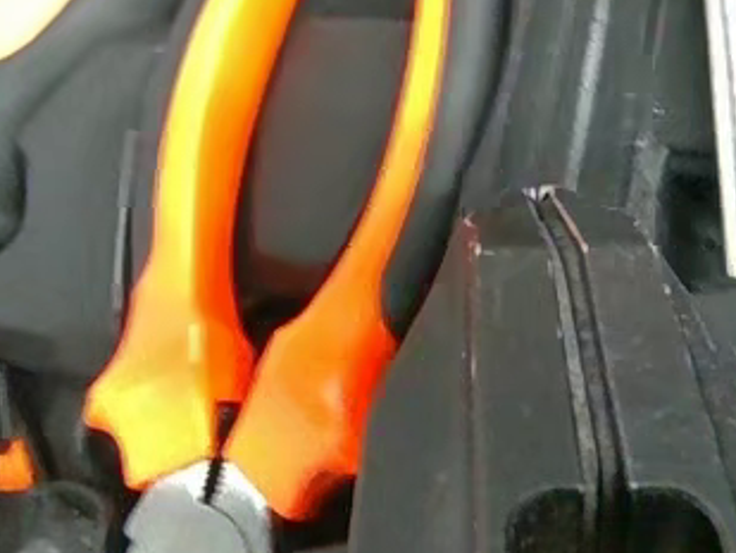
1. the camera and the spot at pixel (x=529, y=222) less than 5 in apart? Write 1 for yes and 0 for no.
1
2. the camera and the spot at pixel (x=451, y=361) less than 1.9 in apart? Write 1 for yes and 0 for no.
0
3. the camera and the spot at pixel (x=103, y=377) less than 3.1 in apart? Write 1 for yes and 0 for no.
0
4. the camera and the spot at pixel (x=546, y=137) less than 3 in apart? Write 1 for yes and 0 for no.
0
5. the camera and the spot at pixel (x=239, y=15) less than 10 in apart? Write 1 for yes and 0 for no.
1
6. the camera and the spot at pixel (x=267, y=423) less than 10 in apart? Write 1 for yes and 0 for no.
1
